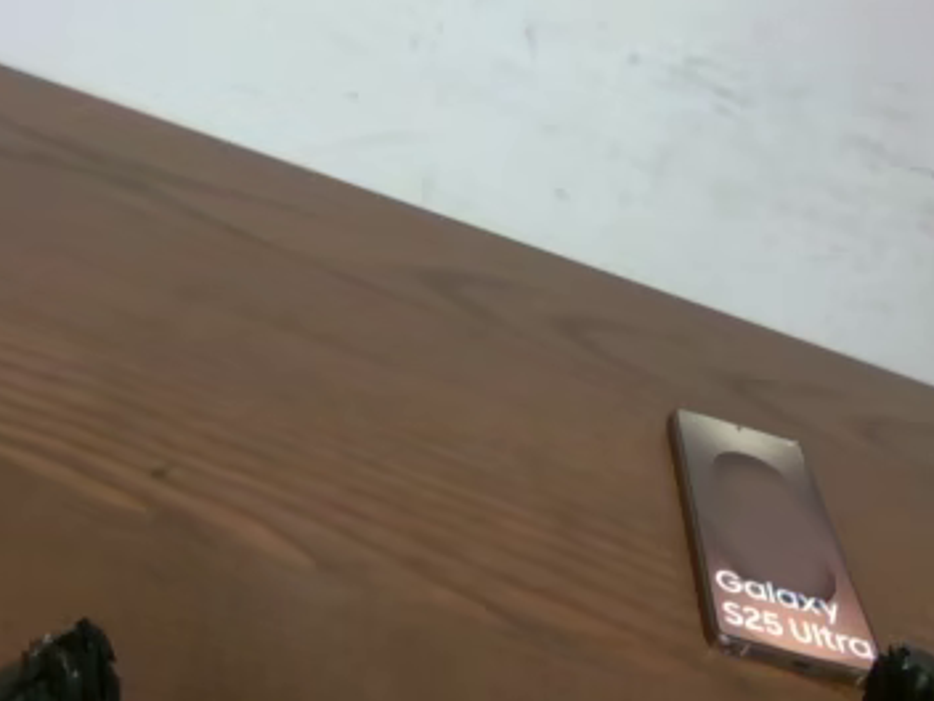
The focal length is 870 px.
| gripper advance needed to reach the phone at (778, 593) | 22.4 cm. |
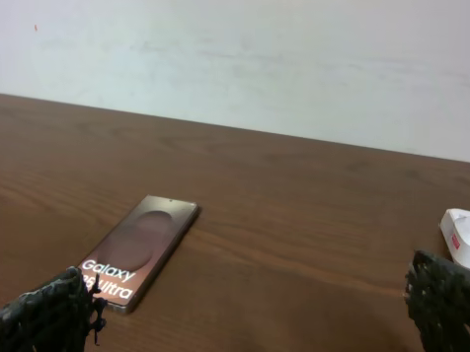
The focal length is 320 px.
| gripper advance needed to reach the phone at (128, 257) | 19.3 cm. |
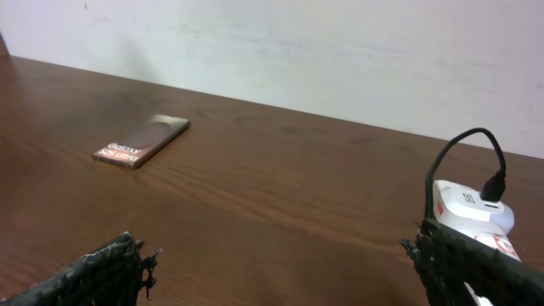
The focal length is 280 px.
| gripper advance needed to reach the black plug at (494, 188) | 18.0 cm. |
